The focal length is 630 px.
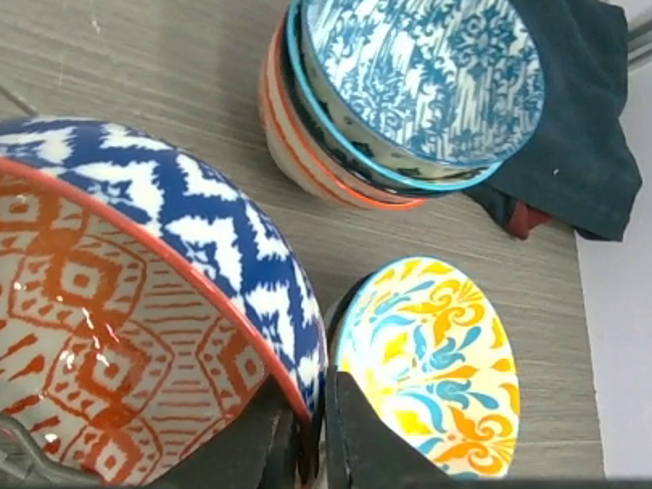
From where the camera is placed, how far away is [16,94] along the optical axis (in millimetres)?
268

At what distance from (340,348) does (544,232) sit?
30.4 centimetres

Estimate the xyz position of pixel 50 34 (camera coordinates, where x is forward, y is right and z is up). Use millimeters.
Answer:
(290, -123, 93)

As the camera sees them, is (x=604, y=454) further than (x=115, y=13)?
Yes

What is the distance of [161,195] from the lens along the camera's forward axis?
4.19 inches

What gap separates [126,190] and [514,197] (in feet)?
1.266

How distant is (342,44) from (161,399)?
211mm

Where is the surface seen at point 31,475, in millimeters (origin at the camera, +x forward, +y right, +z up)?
(225, -109, -85)

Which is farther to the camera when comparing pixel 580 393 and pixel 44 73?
pixel 580 393

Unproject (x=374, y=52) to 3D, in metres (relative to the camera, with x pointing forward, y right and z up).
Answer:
(0.330, 0.024, 0.096)

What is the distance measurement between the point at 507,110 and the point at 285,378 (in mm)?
237

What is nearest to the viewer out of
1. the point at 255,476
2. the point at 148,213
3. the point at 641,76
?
the point at 255,476

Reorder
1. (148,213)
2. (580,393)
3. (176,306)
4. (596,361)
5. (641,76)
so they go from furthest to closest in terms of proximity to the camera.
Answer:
1. (641,76)
2. (596,361)
3. (580,393)
4. (176,306)
5. (148,213)

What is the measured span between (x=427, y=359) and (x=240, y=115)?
0.163 meters

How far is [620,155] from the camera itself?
19.32 inches

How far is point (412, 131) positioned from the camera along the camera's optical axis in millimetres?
325

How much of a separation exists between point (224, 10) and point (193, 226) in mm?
284

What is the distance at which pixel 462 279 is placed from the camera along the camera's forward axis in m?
0.309

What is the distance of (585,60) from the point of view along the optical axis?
0.504 metres

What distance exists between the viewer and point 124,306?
0.169 m

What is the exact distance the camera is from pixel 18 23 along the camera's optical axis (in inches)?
11.08

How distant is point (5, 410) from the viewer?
6.55 inches

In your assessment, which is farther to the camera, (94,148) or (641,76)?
(641,76)
